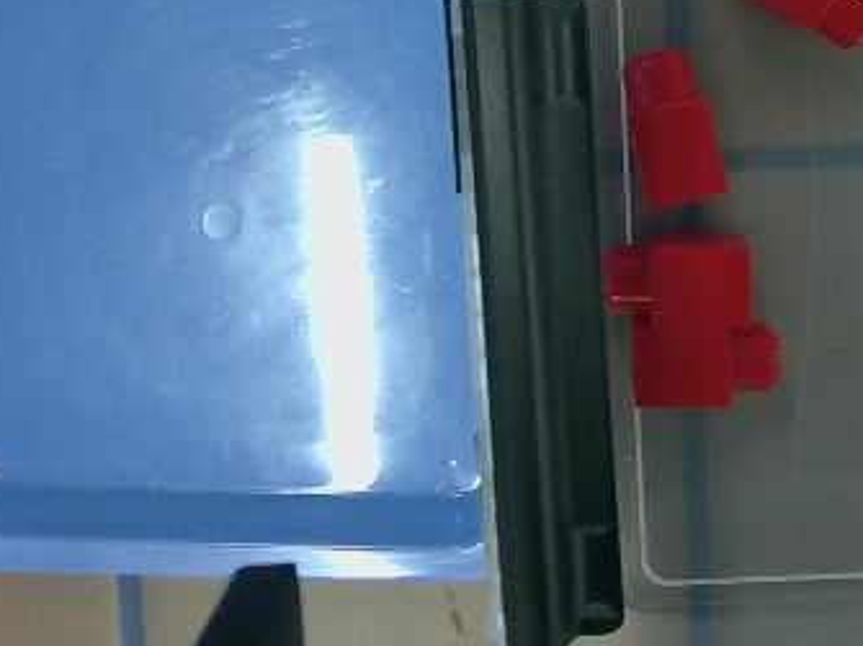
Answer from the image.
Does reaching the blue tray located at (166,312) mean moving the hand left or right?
left
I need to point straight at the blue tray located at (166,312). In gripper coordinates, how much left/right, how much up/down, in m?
left by 0.178 / down by 0.044
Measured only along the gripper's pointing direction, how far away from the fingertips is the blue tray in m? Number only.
0.325
